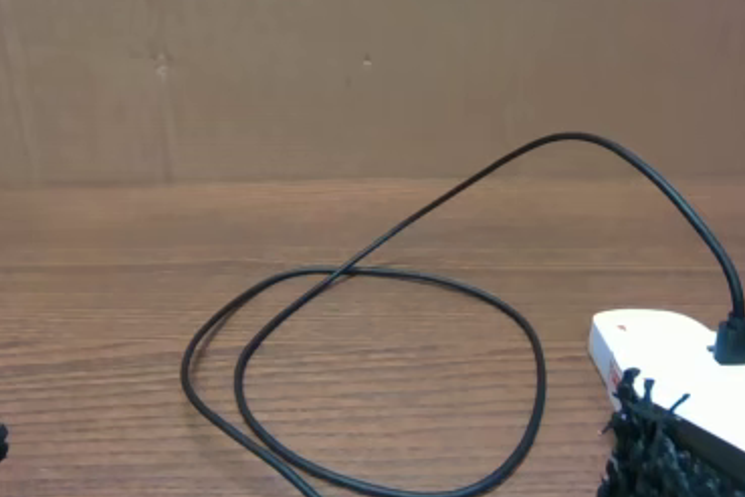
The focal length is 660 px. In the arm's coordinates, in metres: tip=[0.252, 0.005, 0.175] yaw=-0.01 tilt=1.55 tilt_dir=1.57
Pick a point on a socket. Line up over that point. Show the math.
Socket: at (683, 360)
Going straight down, the gripper lands: below the picture
Error right in the picture ~ 0.167 m
Error up in the picture ~ 0.167 m
Picture right, in the arm's axes = (cos(yaw), sin(yaw)) = (cos(-0.01), sin(-0.01)) = (1.000, -0.010)
Picture up, in the arm's axes = (-sin(yaw), cos(yaw)) = (0.010, 1.000)
Move = error right * picture right + error up * picture up = 0.167 * (1.000, -0.010) + 0.167 * (0.010, 1.000) = (0.169, 0.165) m
Target = tip + move = (0.252, 0.005) + (0.169, 0.165) = (0.421, 0.170) m
Distance to move = sqrt(0.169**2 + 0.165**2) = 0.236 m
Lined up before the move (within 0.02 m)? 0.236 >= 0.02, so no
